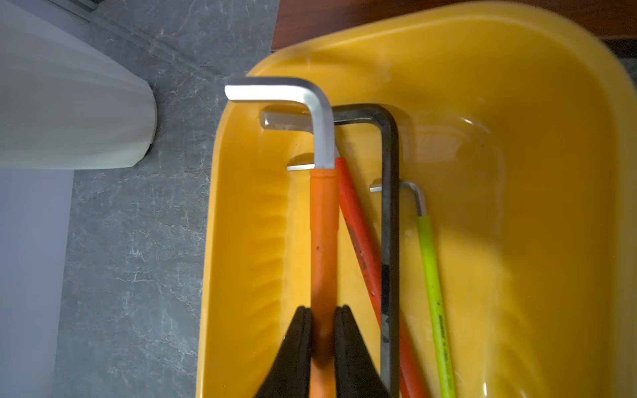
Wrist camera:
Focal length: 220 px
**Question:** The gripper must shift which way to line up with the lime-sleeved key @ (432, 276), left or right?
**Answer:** Right.

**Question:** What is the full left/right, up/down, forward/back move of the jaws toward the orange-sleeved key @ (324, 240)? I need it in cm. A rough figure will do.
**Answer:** Right: 0 cm / up: 4 cm / forward: 0 cm.

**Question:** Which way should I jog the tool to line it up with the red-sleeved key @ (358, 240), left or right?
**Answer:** Right.

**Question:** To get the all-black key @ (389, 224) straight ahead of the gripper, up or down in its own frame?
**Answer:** Up.

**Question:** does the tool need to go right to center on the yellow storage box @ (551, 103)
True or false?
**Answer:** True.

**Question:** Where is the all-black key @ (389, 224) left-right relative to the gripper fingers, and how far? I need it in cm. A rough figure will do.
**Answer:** Right: 4 cm.

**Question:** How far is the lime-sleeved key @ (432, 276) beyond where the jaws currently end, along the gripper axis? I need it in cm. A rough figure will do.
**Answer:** About 3 cm.

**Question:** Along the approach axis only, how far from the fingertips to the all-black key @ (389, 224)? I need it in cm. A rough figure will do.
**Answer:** About 4 cm.

